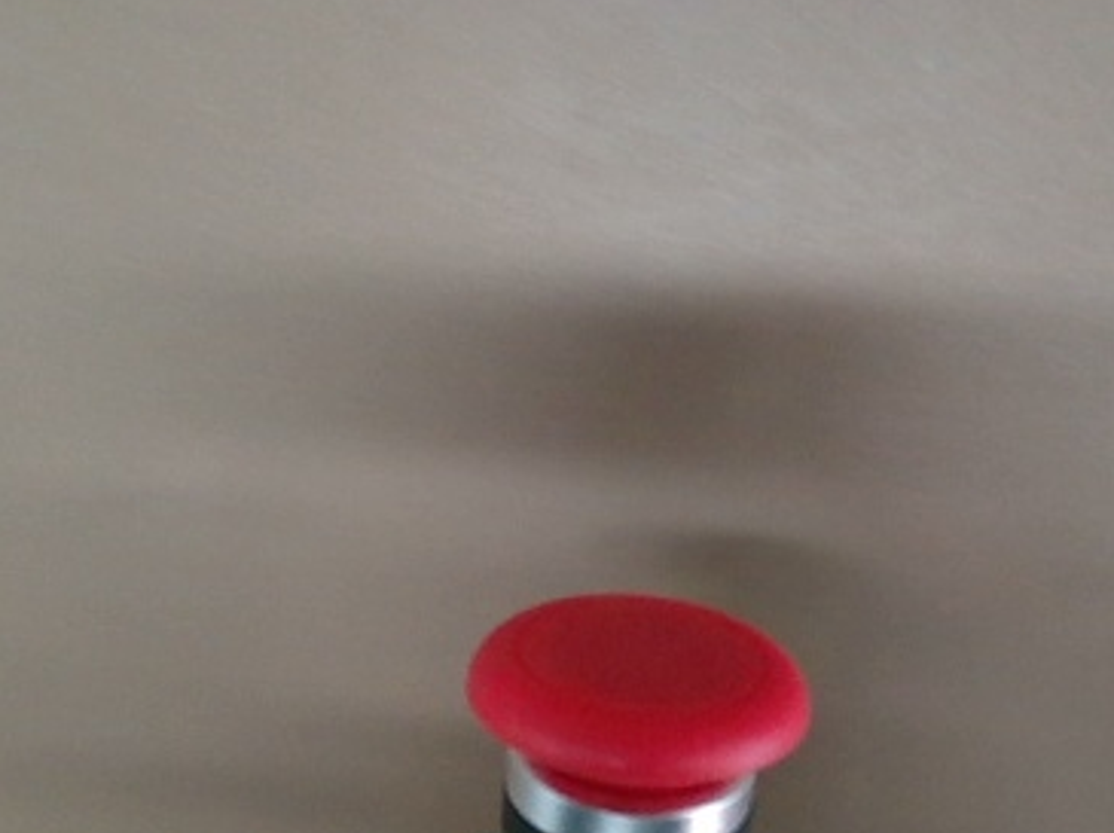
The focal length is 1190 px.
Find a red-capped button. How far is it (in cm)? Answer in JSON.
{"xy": [639, 703], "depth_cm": 12.6}
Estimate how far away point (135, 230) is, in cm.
21.7
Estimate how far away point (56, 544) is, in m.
0.232
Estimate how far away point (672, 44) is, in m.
0.206
